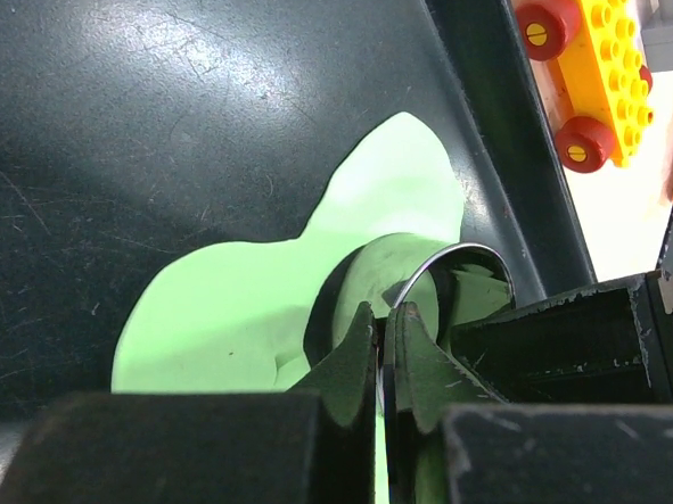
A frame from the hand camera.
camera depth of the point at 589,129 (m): 0.22
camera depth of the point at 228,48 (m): 0.14
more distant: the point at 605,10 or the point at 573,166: point at 573,166
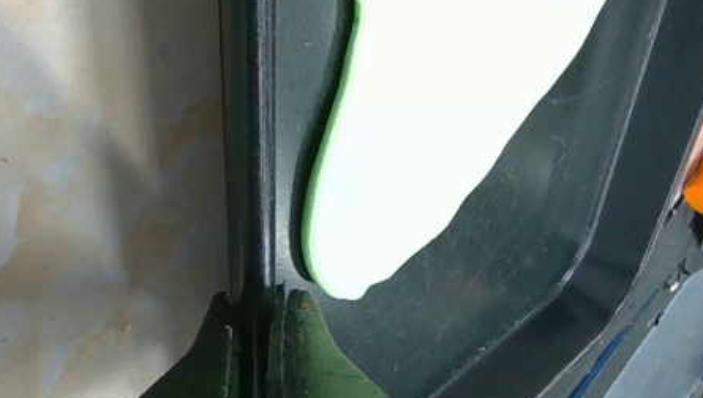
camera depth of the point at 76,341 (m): 0.13
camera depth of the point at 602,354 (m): 0.44
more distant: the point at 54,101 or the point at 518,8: point at 518,8
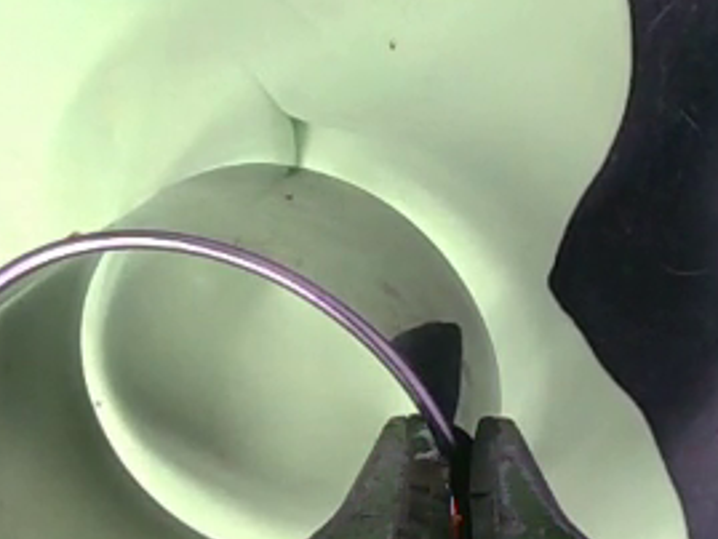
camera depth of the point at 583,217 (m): 0.17
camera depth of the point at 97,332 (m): 0.18
